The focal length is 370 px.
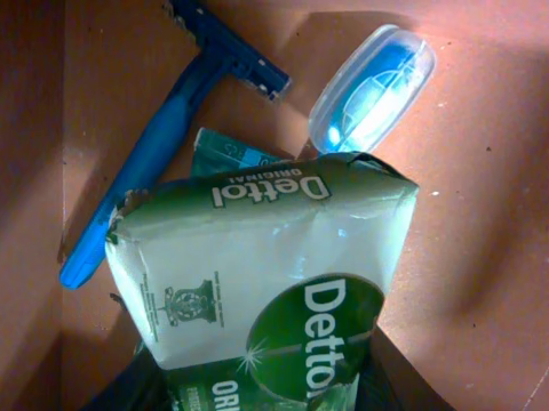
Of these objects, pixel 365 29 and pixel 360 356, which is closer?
pixel 360 356

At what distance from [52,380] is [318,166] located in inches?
6.57

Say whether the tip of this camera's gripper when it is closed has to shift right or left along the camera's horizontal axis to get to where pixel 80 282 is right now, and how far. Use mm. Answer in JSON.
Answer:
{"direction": "left", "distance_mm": 70}

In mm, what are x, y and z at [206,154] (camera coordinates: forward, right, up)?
(117, -22, 16)

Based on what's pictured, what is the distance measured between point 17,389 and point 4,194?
83 millimetres

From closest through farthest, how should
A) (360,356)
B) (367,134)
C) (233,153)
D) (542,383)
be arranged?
(360,356) → (367,134) → (233,153) → (542,383)

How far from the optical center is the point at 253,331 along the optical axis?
62 mm

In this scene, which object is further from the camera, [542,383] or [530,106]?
[542,383]

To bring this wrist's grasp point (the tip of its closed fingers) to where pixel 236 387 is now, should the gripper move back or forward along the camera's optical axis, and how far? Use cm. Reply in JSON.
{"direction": "back", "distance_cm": 2.7}

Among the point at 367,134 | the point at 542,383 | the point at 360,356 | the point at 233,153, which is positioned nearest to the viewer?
the point at 360,356

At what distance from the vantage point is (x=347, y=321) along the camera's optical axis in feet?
0.21

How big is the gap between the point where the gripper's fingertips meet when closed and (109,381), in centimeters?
10.6

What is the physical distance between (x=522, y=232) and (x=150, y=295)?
0.386 feet

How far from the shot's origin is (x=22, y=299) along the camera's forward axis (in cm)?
12.8

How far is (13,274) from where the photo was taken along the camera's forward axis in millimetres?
121

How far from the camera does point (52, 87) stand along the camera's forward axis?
0.12m

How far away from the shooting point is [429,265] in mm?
129

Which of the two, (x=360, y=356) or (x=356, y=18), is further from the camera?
(x=356, y=18)

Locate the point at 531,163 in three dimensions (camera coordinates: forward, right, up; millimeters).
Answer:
(115, 77, 13)

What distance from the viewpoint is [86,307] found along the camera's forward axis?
5.97 inches

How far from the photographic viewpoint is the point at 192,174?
0.12 meters

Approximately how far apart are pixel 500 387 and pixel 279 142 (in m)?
0.12

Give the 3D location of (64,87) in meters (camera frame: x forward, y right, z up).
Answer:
(0.123, -0.073, 0.041)

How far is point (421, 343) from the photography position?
0.456ft

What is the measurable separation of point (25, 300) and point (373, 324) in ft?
0.42

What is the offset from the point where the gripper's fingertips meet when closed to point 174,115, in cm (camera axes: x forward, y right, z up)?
(1.7, -2.4, 6.2)

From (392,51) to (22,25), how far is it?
0.338 ft
